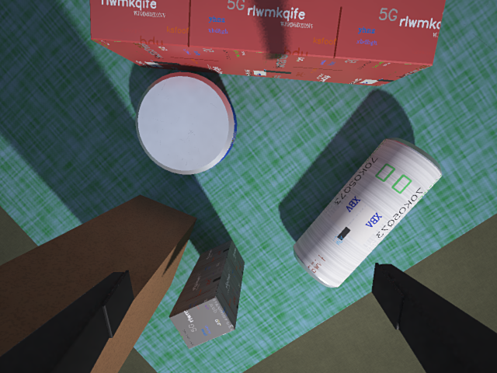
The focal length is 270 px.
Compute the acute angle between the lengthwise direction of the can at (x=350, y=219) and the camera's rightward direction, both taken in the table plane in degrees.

53 degrees.

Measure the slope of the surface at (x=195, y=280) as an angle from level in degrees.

90 degrees.

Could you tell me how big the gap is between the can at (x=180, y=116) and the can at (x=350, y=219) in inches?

4 inches.

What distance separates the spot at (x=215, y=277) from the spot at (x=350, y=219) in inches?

5 inches.

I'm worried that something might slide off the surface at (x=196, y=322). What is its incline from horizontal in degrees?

0 degrees.

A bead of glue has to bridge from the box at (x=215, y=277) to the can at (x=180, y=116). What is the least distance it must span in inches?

3 inches.

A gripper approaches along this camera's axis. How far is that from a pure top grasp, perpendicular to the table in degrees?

12 degrees.

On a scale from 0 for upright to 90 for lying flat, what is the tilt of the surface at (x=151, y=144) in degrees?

90 degrees.

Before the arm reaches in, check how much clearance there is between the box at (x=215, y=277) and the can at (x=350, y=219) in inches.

2 inches.

